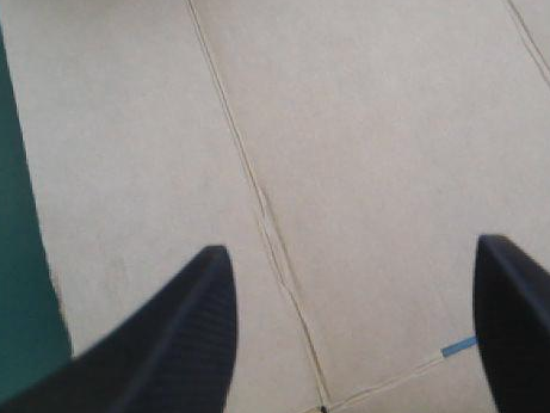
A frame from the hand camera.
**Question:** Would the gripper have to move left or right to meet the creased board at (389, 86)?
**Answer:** I'm going with right.

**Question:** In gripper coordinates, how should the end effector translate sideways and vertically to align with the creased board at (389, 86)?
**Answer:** Go 0.024 meters right and 0.025 meters down.

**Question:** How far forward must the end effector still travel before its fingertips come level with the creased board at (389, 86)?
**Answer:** About 0.220 meters.

